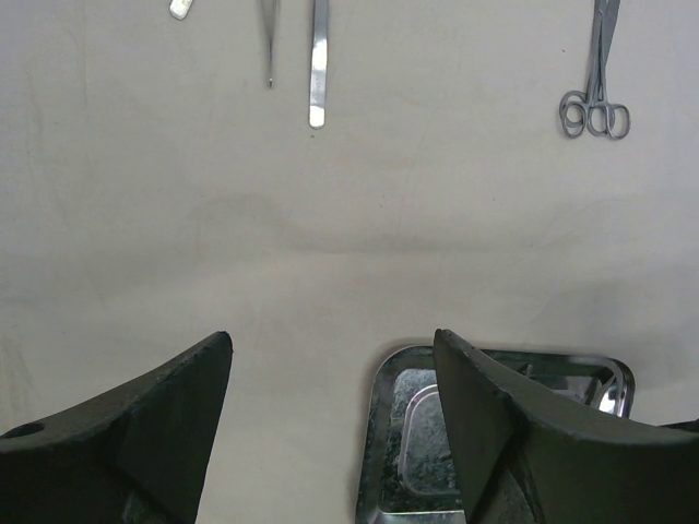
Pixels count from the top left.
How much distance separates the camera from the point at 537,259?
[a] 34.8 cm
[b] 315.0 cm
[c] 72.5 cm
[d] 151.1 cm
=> a
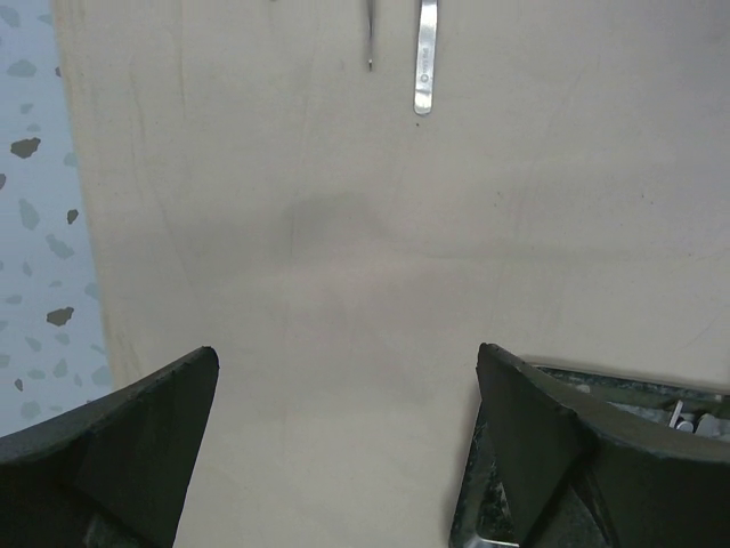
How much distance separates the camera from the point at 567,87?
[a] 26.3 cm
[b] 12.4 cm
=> a
